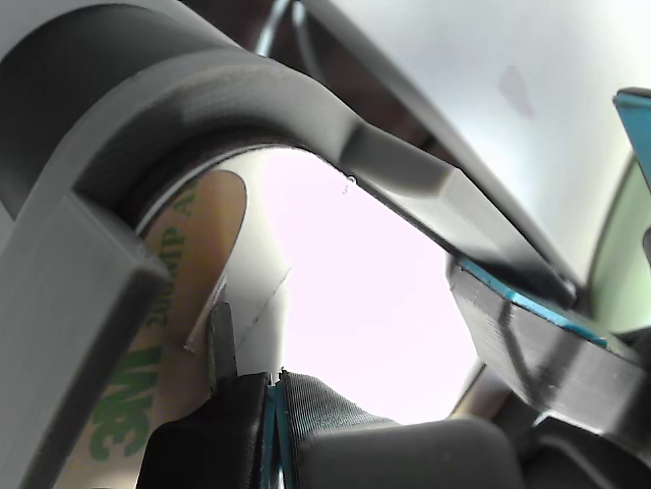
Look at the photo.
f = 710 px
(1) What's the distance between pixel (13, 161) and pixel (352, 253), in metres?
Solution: The distance is about 0.068 metres.
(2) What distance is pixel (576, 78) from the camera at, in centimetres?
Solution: Roughly 39.3 centimetres.
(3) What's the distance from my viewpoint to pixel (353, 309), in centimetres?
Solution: Roughly 14.5 centimetres from the viewpoint.
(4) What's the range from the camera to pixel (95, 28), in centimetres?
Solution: Depth: 12.3 centimetres.
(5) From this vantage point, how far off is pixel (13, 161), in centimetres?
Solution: It's about 11.4 centimetres away.
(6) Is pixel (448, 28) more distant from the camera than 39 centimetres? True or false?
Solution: False
